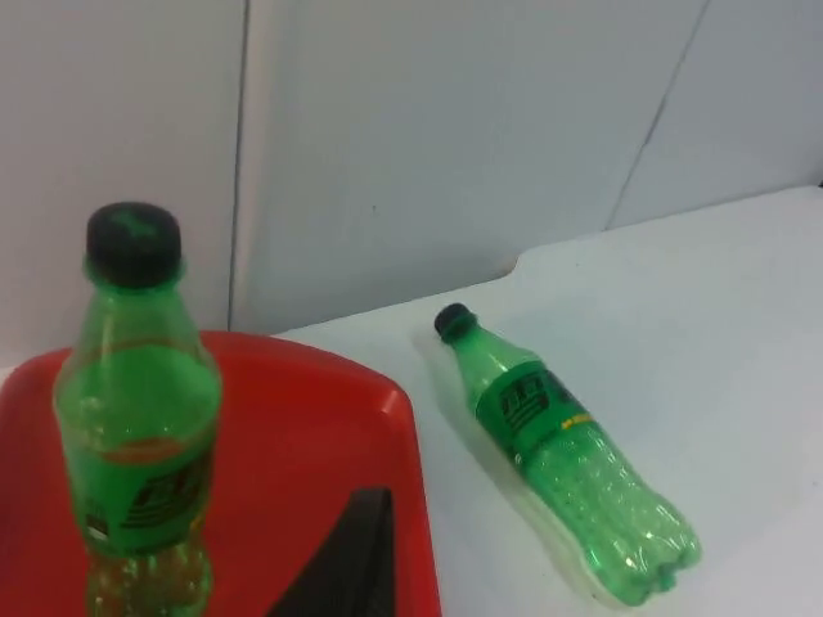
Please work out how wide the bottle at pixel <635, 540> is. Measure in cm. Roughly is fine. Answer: approx. 6 centimeters
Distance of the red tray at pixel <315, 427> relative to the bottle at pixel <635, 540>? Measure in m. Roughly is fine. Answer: approx. 0.21 meters
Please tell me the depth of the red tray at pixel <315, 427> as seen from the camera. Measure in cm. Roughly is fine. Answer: approx. 52 centimeters
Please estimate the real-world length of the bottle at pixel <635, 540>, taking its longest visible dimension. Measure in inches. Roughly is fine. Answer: approx. 9 inches
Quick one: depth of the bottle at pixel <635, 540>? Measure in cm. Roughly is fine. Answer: approx. 45 centimeters
